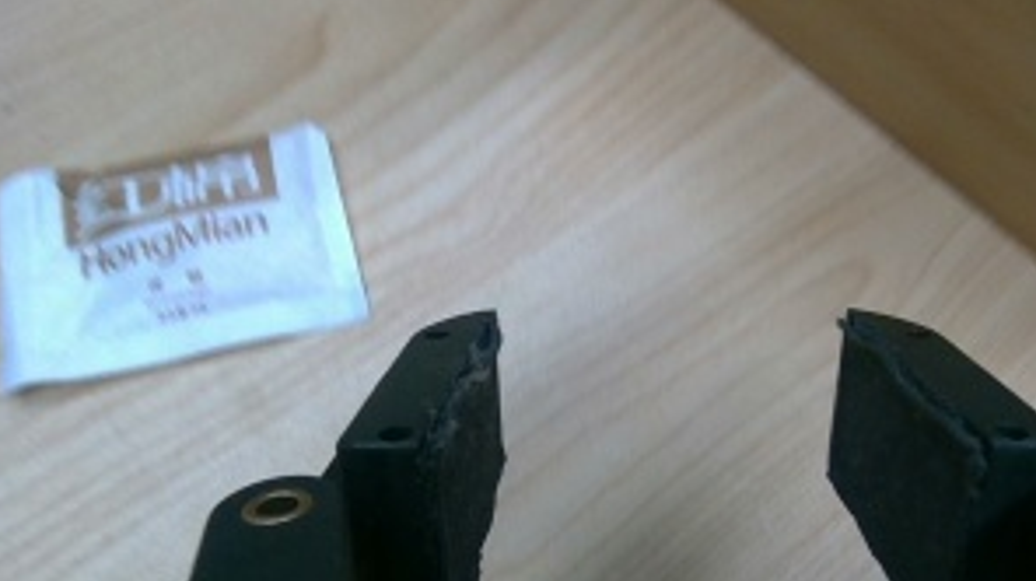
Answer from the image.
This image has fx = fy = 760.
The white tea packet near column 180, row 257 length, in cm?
6.7 cm

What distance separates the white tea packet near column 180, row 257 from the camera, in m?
0.150 m

